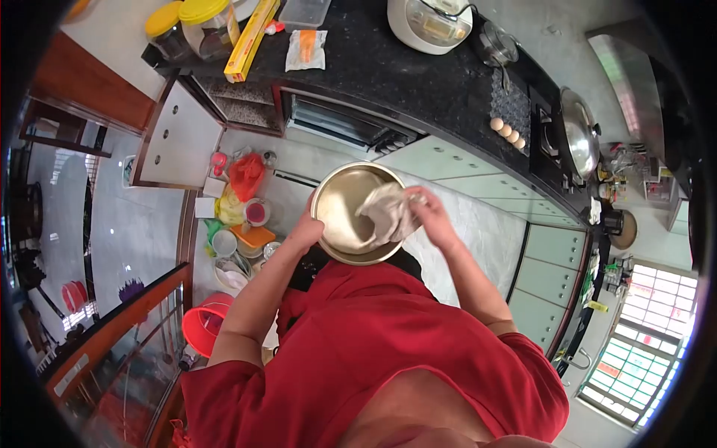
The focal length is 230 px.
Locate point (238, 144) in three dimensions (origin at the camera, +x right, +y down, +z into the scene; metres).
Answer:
(-0.657, -0.426, 1.131)

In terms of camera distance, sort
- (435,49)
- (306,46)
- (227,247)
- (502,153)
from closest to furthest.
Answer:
(306,46) → (435,49) → (502,153) → (227,247)

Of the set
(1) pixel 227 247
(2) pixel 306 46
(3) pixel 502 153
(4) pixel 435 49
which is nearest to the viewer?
(2) pixel 306 46

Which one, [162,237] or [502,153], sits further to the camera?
[162,237]

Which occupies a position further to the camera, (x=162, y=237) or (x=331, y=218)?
(x=162, y=237)

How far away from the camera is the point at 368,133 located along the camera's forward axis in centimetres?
96.6

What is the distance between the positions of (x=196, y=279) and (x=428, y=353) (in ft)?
4.772

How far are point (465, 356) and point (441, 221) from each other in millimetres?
253

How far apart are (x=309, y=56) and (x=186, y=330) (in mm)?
1360

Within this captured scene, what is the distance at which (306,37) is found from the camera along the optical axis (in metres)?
0.437

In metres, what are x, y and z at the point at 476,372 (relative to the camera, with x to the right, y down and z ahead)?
(0.112, 0.141, 0.156)

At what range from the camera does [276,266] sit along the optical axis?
39.2 centimetres

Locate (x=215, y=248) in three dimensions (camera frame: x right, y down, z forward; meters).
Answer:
(-0.743, 0.149, 1.058)

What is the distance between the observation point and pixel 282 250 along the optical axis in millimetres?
403

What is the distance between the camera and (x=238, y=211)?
1.094 m

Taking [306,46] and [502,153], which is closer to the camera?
[306,46]

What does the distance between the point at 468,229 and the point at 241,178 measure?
61.35 inches

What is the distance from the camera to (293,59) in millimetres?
445

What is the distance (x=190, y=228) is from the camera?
3.703 ft

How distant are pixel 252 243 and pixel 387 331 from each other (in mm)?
1003

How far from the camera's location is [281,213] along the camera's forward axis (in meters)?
1.238

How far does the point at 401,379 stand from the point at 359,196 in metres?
0.414

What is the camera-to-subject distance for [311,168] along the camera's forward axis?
1.314 m
